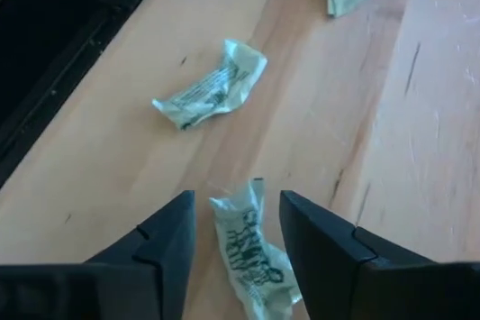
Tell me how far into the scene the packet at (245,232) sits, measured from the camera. 10.7 cm.
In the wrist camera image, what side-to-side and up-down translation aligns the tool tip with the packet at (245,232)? 0.0 cm to the right and 0.8 cm down.
